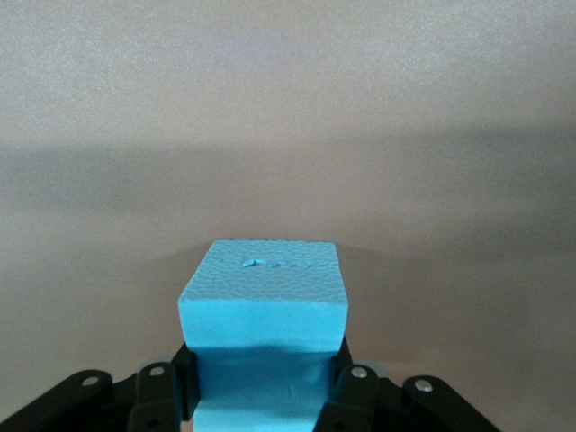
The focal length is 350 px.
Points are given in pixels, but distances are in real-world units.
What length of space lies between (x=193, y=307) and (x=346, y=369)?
0.057 metres

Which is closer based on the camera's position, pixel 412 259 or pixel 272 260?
pixel 272 260

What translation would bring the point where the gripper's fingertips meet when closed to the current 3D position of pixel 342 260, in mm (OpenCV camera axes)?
(36, -42, 8)

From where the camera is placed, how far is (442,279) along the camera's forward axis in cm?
17.3

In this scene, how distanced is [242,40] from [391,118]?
0.231ft

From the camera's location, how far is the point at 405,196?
6.36 inches

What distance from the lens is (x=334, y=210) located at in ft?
0.542

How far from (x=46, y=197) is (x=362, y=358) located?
180 millimetres

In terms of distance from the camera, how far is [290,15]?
0.139 meters

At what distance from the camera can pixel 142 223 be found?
17.0 centimetres

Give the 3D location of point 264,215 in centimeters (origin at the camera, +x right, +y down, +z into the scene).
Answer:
(-1.3, -0.2, 16.7)

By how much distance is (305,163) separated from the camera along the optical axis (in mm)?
159

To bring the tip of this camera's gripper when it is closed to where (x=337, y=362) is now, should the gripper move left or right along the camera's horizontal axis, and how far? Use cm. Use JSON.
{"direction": "right", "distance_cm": 2.7}

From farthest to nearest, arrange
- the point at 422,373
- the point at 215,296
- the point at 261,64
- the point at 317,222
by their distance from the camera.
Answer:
1. the point at 422,373
2. the point at 317,222
3. the point at 261,64
4. the point at 215,296

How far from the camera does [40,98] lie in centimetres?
15.3

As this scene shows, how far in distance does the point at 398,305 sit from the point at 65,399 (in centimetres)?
14.3

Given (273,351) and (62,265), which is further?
(62,265)

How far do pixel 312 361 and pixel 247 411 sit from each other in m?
0.033

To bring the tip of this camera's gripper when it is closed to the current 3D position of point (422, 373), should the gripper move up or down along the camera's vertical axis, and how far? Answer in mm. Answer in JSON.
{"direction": "down", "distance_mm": 22}

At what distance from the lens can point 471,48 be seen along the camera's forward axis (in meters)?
0.141

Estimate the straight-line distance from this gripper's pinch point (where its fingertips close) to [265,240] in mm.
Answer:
53

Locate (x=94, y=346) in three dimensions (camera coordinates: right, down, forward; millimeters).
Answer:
(-111, 72, 195)

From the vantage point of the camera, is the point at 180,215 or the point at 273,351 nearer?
the point at 273,351

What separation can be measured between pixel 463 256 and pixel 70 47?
0.657ft

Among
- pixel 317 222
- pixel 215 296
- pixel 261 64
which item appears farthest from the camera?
pixel 317 222

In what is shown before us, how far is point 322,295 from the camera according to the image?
0.123m

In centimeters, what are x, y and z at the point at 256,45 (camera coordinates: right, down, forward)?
(-1.4, -7.2, 14.3)
